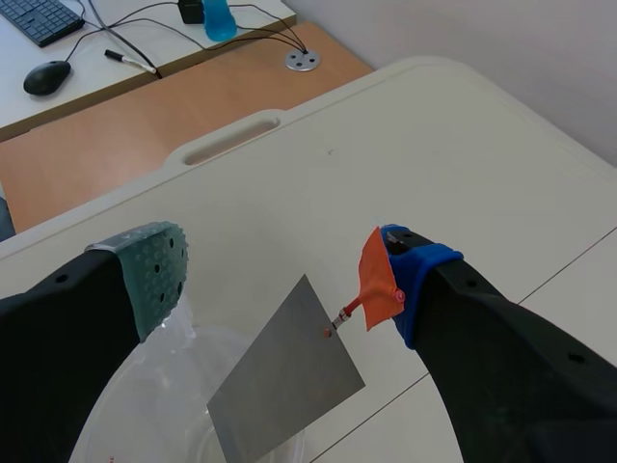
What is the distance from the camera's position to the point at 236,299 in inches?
11.00

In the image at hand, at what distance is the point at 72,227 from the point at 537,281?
37.3cm

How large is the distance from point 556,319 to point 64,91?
34.69 inches

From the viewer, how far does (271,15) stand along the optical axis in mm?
856

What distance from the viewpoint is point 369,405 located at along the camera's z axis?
0.783 feet

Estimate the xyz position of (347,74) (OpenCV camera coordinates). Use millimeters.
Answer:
(67, -309, 751)

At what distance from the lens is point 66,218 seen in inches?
12.50

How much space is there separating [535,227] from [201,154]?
30.3 cm

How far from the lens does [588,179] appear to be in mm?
327

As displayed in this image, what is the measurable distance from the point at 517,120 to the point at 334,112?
181 millimetres

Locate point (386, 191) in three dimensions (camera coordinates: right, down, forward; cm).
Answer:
(6.2, -3.3, 32.8)

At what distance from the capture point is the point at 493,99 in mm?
385

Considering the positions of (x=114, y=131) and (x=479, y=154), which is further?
(x=114, y=131)

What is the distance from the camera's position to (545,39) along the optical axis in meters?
0.45

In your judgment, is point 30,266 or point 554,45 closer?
point 30,266

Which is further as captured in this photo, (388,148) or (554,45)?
(554,45)

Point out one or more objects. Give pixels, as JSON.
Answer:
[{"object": "orange handle", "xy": [379, 280]}]

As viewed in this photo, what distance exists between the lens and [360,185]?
0.33 metres
